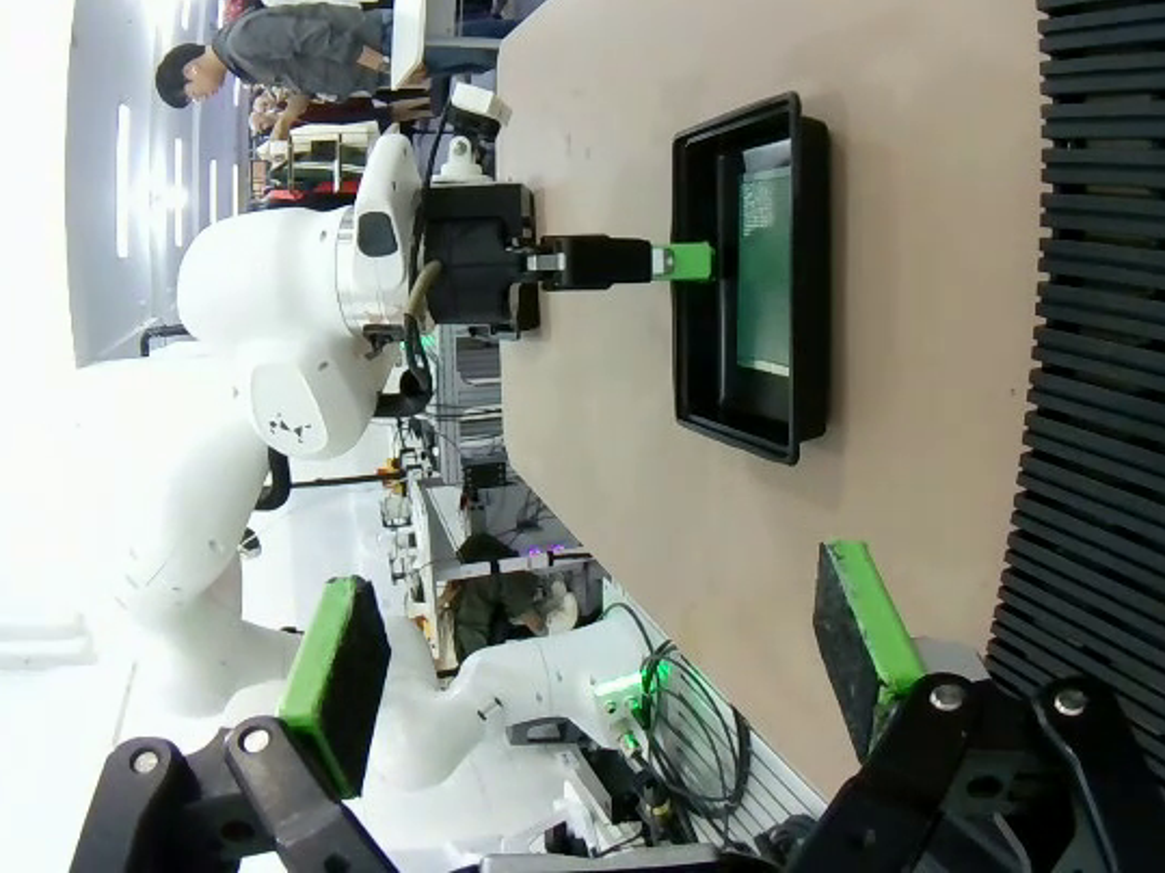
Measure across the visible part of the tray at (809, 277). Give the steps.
True span ≈ 19.6 cm
Edge pixels: (751, 104), (751, 452)
Apparent span = 452 - 104 = 348 px
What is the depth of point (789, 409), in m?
0.405
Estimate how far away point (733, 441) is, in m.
0.461
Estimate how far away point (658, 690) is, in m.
0.964
